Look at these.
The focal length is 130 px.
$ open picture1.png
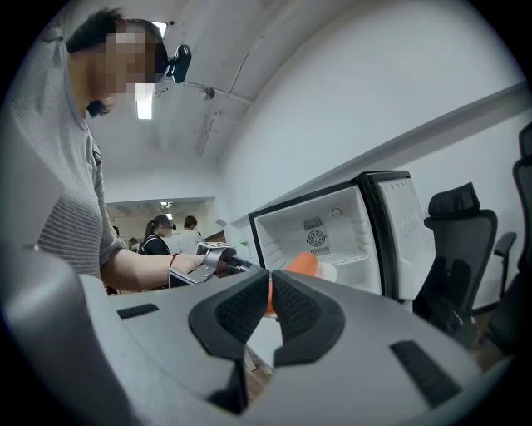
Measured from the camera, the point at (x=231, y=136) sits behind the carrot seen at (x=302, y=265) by 2.02 m.
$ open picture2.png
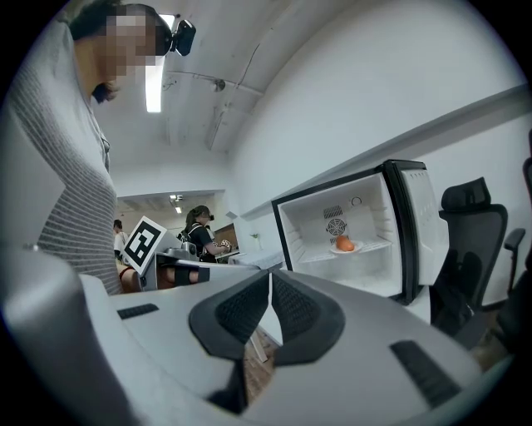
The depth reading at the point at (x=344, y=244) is 0.40 m.
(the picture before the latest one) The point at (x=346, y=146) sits 0.77 m from the camera.
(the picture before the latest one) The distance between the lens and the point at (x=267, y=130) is 1.41 m.
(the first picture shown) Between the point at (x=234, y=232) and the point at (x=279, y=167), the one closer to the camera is the point at (x=279, y=167).
